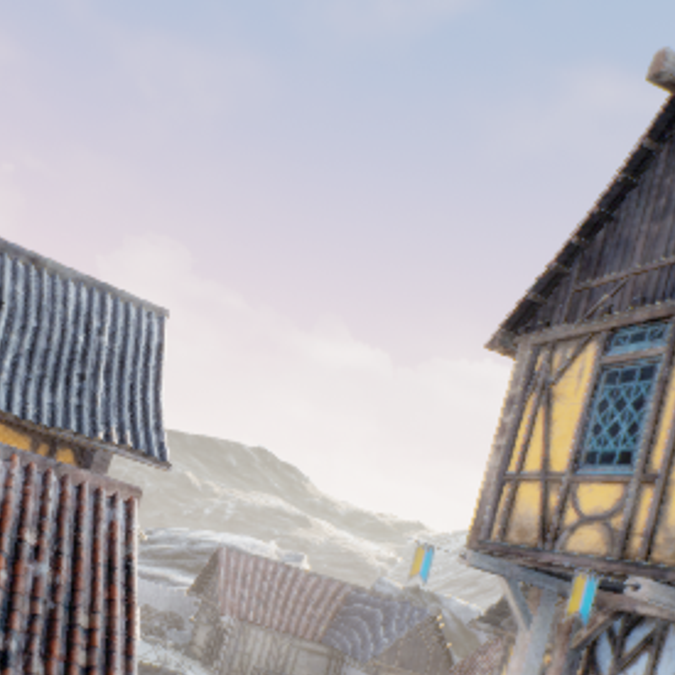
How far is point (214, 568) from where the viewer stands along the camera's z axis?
39.1 m

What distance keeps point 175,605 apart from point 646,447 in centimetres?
3570

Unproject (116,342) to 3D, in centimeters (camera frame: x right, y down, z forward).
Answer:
(-397, 11, 1363)

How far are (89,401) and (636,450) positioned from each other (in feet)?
25.6

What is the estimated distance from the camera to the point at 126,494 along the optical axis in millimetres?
8760

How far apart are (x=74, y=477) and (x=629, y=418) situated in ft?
20.4

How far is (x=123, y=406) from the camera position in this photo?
12638 millimetres

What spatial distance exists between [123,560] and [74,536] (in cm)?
62

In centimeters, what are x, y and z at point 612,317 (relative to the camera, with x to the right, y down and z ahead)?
(317, -12, 1059)

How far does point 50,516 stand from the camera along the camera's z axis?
782 cm

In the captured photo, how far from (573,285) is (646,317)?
1711 millimetres

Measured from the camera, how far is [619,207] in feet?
37.6

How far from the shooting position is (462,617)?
53511mm

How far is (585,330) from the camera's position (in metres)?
10.7

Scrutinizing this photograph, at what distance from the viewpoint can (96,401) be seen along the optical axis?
12.4 meters

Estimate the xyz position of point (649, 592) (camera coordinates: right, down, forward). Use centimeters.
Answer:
(288, 250, 797)

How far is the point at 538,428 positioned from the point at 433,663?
27.5 meters

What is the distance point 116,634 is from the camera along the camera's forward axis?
735cm
